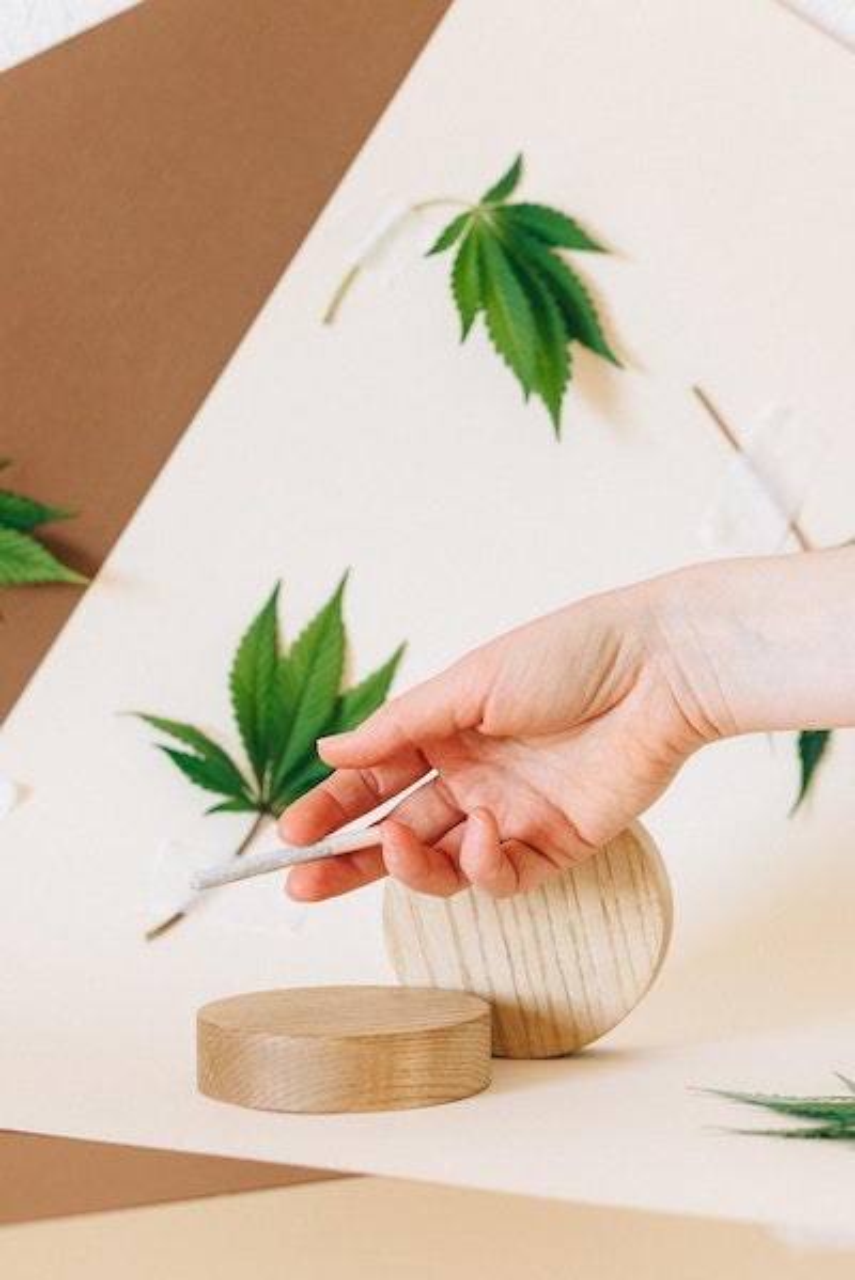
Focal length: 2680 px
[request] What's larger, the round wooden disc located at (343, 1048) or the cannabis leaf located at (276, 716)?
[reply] The cannabis leaf.
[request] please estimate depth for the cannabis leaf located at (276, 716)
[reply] 125 cm.
